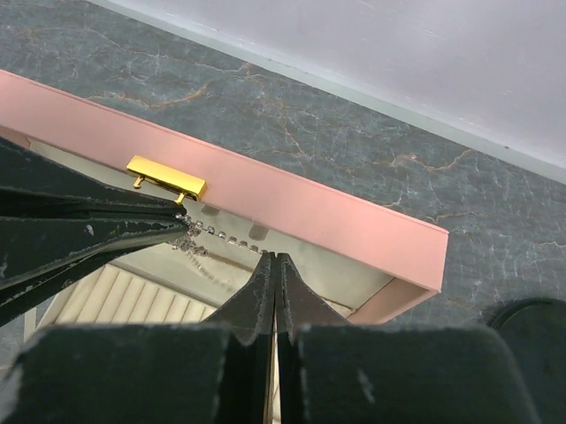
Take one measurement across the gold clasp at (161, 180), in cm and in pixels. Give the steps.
Actual size ≈ 3.3 cm
Edge pixels: (126, 168), (202, 196)
Size in pixels = √((202 - 126)² + (196 - 168)²) = 81 px
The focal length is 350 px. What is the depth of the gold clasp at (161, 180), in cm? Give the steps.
Distance = focal length · actual size / size in pixels = 350 · 3.3 / 81 = 14.3 cm
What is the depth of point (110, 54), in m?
0.455
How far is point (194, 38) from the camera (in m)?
0.468
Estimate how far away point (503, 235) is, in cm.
39.7
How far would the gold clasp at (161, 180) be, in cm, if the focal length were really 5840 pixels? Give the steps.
Distance = focal length · actual size / size in pixels = 5840 · 3.3 / 81 = 237.9 cm
